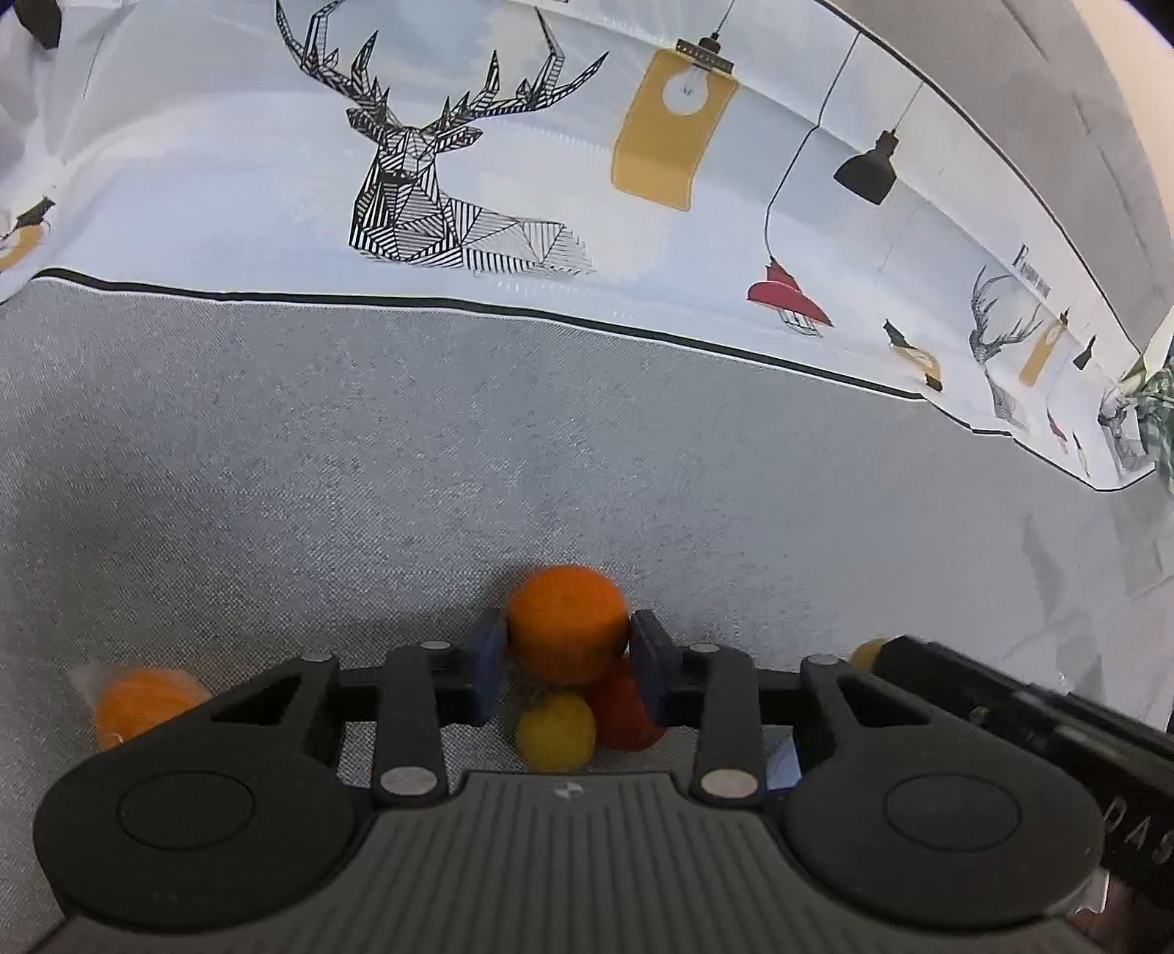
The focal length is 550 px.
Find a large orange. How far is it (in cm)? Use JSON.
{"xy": [569, 614], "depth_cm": 14.1}
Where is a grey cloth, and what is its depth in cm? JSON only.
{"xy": [230, 488], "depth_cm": 15.3}
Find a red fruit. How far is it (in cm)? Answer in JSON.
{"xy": [625, 726], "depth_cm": 14.5}
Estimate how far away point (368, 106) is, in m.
0.239
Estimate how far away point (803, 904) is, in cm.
3.9
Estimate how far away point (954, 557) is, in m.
0.299
